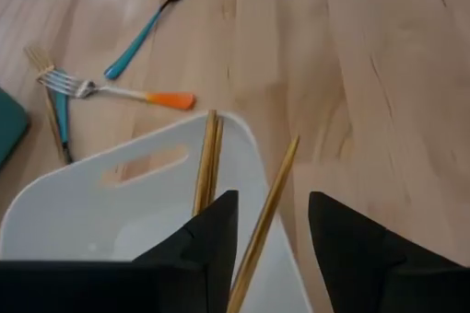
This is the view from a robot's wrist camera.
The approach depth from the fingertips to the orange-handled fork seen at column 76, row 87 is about 22.3 cm.
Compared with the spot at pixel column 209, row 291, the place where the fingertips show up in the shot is higher.
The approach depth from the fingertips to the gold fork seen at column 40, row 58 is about 27.3 cm.
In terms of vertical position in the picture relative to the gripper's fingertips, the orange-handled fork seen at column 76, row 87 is further up.
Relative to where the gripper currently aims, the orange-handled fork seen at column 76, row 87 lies 19.6 cm to the left and 1.7 cm up.
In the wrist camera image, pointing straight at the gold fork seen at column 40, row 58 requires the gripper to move up.
